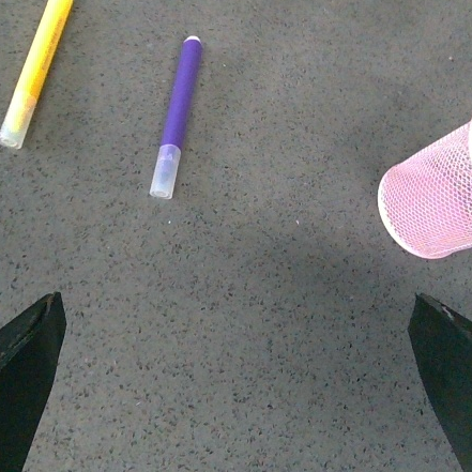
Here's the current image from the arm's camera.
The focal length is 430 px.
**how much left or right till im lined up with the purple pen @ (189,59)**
Left: 11 millimetres

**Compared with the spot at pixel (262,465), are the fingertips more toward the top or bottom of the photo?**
Top

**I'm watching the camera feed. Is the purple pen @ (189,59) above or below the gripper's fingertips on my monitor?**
Above

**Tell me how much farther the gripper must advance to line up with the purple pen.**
About 261 millimetres

